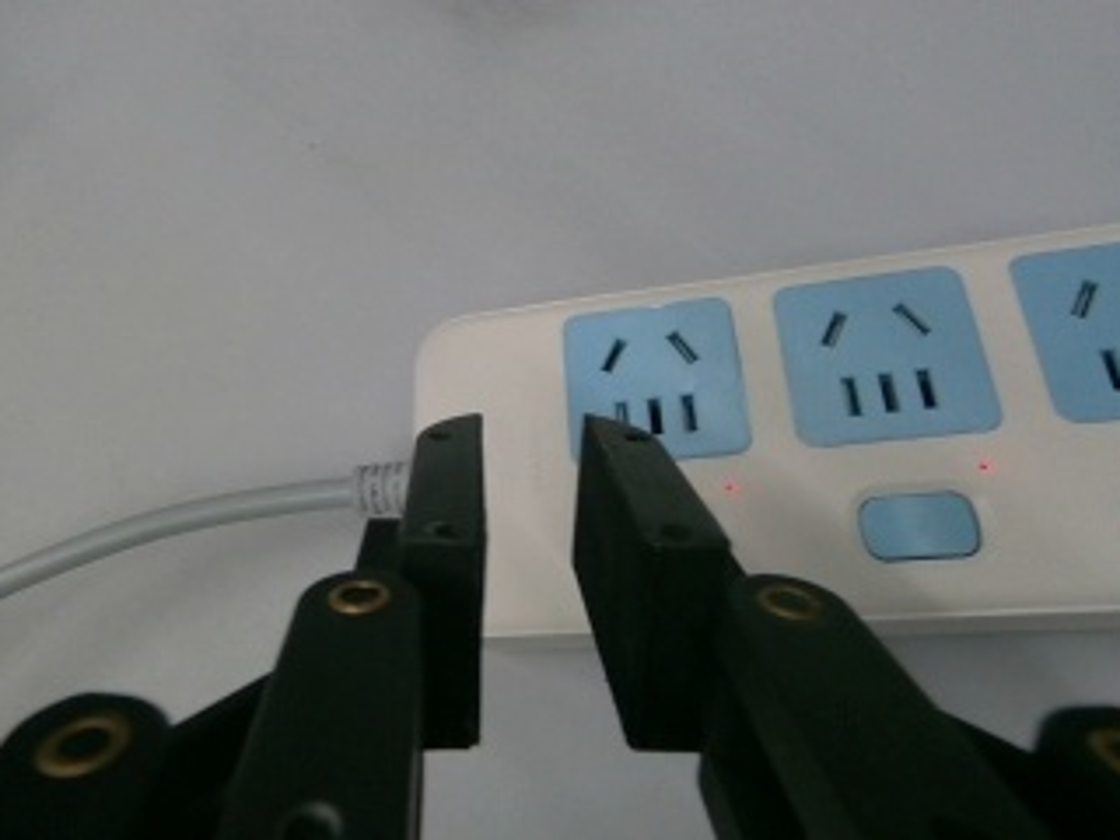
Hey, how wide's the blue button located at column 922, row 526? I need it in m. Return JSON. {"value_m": 0.011}
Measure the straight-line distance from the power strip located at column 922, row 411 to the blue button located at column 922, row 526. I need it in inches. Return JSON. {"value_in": 0.8}
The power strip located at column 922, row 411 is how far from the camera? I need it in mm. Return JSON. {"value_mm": 135}
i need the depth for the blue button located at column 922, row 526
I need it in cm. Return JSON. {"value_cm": 12.8}
